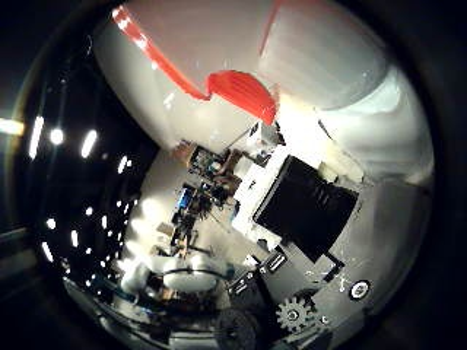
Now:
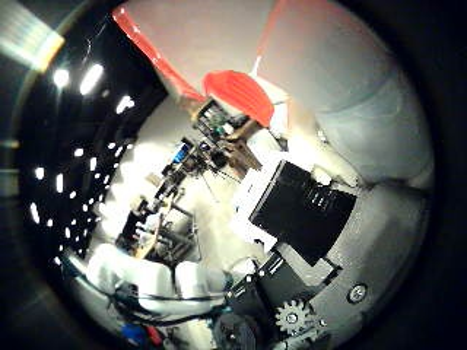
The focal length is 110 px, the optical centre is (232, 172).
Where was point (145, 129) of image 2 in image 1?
[146, 184]
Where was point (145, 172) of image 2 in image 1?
[156, 224]
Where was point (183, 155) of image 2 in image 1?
[187, 200]
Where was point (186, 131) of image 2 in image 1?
[184, 178]
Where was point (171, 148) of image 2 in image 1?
[175, 196]
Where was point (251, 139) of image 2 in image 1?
[236, 168]
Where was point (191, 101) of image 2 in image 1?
[182, 151]
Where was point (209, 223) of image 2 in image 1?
[226, 254]
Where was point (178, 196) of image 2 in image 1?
[193, 238]
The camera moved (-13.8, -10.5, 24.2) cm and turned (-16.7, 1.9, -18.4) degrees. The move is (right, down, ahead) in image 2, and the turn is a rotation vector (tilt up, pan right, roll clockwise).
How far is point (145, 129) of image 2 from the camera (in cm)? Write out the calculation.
Match in image 1: (146, 184)
Lens distortion: too large to triangulate
Depth by eye ≈ 463.0 cm
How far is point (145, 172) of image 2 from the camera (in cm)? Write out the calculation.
Match in image 1: (156, 224)
Lens distortion: too large to triangulate
Depth by eye ≈ 493.0 cm
